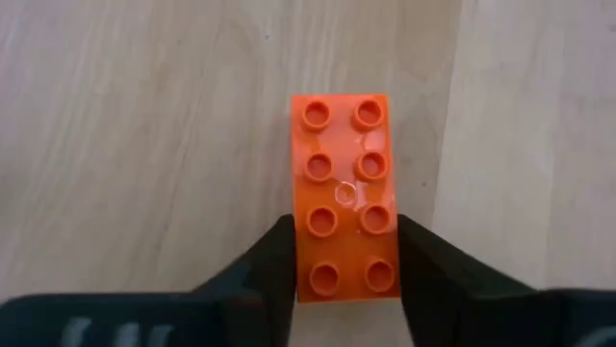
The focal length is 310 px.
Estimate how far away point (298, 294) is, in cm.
8.9
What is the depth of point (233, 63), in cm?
11.4
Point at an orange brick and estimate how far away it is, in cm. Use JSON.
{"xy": [341, 143], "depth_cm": 9.5}
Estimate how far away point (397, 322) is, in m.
0.107
